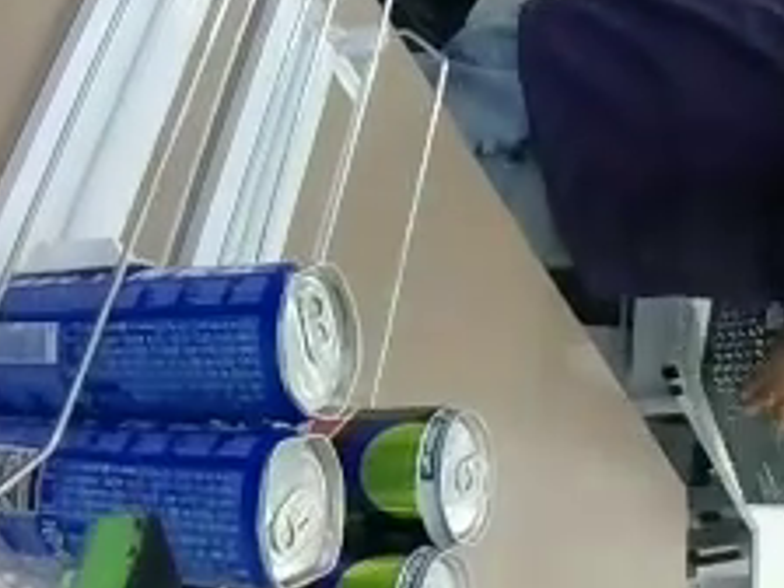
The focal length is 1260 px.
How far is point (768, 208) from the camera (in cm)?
115.0
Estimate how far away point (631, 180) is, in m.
1.17
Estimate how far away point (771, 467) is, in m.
1.80
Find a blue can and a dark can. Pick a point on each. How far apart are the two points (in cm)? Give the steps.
Blue can: pixel (257, 344), depth ≈ 38.0 cm
Dark can: pixel (418, 463), depth ≈ 46.1 cm
Offset in the image plane ≈ 7.2 cm
Depth offset = 46.1 - 38.0 = 8.1 cm
Total distance = √(offset in the image plane² + depth offset²) = √(7.2² + 8.1²) = 10.8 cm
